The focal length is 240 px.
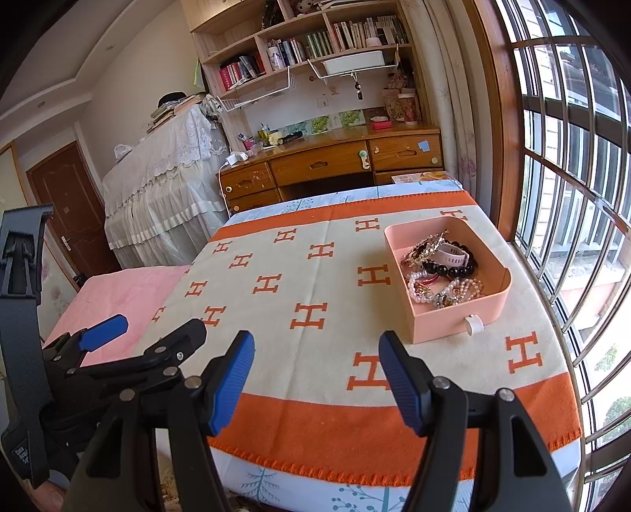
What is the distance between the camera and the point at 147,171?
1.32 m

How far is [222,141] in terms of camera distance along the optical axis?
1305 mm

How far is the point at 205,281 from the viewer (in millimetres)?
462

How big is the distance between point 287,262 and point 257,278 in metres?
0.06

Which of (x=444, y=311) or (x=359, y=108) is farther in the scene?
(x=359, y=108)

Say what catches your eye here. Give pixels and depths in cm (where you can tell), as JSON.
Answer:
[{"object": "pale watch band", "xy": [453, 254]}, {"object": "small white knob", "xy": [473, 324], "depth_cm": 19.8}, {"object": "blanket", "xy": [299, 291], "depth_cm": 36.0}]

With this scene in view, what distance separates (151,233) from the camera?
56.81 inches

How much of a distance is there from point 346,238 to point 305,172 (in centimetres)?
80.9

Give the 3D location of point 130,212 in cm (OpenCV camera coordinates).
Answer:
(-145.1, -46.1, 143.6)

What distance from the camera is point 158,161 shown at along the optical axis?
1261 millimetres

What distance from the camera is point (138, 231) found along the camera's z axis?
4.850 ft

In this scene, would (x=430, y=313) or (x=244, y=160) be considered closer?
(x=430, y=313)

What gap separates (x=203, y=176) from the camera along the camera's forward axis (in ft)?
4.12

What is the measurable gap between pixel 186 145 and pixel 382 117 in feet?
3.94

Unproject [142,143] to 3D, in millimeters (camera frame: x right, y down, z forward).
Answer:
(-1333, -985, 1296)

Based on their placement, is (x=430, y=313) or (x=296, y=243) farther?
(x=296, y=243)

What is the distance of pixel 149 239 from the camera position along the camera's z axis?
1482 millimetres

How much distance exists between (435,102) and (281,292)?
3.334 feet
